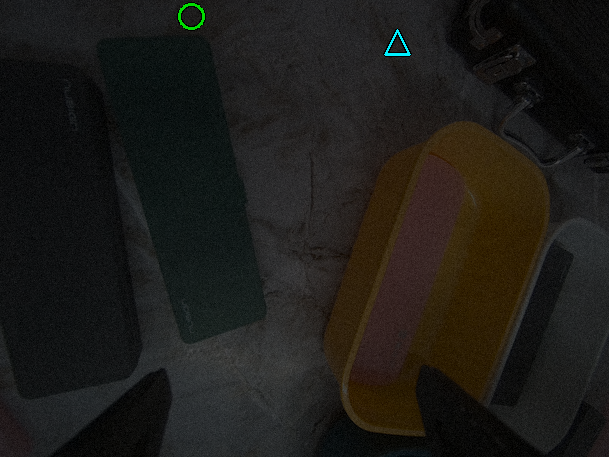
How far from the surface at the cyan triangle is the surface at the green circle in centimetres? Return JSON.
{"result_cm": 17.8}
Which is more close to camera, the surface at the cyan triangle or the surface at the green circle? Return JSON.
{"result": "surface at the green circle"}
